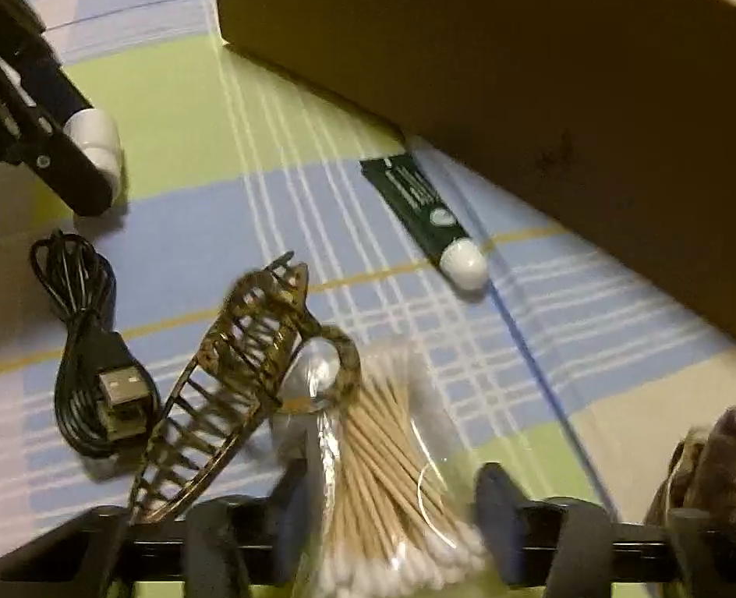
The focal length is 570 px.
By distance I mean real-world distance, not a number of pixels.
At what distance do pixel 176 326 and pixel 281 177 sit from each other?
0.275 ft

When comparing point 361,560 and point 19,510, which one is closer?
point 361,560

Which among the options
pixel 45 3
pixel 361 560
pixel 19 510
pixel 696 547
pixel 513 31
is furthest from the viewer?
pixel 45 3

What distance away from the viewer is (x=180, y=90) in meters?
0.287

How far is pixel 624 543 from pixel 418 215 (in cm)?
16.4

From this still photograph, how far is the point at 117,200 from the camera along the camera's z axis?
23.4 cm

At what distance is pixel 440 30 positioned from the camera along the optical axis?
0.212 m

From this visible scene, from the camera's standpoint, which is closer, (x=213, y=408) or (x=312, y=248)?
(x=213, y=408)

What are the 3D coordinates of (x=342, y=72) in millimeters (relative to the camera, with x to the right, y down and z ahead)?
(-13, -109, 266)

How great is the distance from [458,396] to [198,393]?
0.081 meters

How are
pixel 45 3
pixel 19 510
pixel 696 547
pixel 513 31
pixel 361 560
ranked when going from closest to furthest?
pixel 696 547 → pixel 361 560 → pixel 19 510 → pixel 513 31 → pixel 45 3

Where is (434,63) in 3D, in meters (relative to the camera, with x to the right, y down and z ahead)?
(0.026, -0.097, 0.224)

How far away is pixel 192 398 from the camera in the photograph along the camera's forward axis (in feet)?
0.540

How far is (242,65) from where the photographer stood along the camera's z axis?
0.303 m

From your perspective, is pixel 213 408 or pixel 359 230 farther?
pixel 359 230

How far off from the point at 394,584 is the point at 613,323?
5.18 inches

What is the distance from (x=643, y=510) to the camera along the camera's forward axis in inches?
6.23

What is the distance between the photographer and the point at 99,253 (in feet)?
0.706

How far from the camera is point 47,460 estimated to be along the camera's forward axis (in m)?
0.160

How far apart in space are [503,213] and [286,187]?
9.1 centimetres

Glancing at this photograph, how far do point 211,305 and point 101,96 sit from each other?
0.552 ft

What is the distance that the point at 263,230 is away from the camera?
0.741 feet

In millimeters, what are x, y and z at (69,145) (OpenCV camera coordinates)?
(-110, -58, 190)
